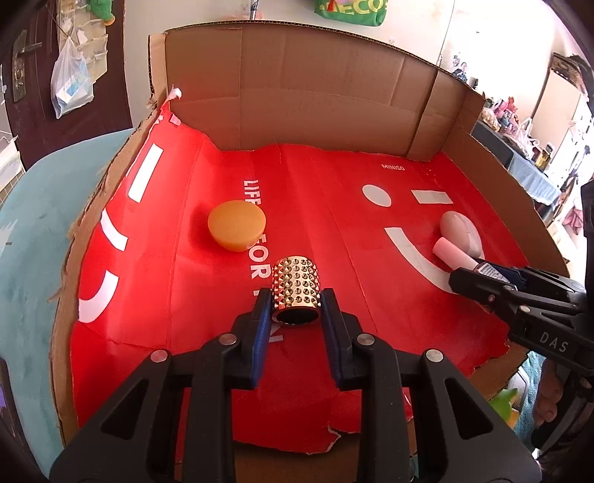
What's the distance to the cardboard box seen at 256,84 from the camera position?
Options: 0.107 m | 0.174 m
0.174 m
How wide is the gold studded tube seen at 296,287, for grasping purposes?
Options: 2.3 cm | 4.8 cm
2.3 cm
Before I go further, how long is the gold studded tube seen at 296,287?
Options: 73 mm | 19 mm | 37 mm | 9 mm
37 mm
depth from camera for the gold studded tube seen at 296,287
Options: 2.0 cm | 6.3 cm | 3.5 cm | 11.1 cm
11.1 cm
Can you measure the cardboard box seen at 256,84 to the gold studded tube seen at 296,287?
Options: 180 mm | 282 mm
180 mm
